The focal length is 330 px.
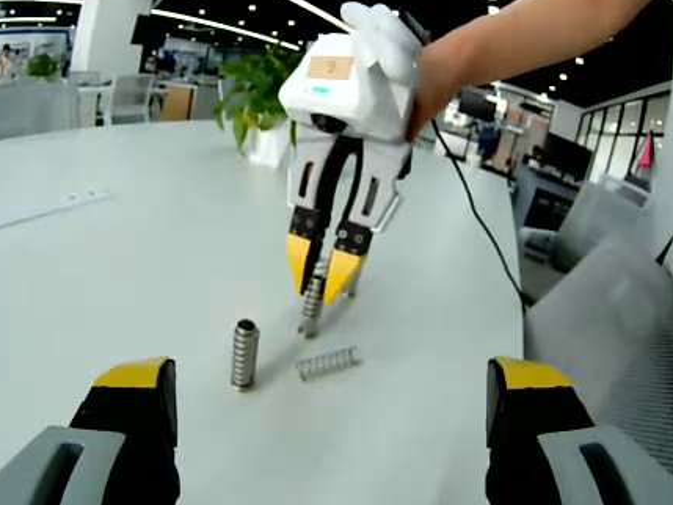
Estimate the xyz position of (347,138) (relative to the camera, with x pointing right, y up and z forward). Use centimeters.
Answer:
(0.8, 7.9, 22.3)

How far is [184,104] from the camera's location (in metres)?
3.906

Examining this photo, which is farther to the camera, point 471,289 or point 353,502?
point 471,289

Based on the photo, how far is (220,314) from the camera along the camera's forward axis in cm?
27.7

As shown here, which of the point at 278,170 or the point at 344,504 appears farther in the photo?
the point at 278,170

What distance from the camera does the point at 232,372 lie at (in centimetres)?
20.7

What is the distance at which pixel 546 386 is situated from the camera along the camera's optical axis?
0.270 feet

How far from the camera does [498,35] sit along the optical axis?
20.4cm

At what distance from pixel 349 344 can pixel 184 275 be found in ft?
0.576

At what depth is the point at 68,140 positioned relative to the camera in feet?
2.049

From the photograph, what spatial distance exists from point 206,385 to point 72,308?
0.141m

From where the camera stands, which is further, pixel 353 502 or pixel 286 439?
pixel 286 439

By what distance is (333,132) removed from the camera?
0.600 ft

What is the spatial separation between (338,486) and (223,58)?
6862mm

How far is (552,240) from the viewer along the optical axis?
1461 mm

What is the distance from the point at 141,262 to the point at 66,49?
649.8cm

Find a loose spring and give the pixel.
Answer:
(330, 361)

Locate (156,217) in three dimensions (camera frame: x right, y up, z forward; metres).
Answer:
(-0.243, 0.044, 0.400)
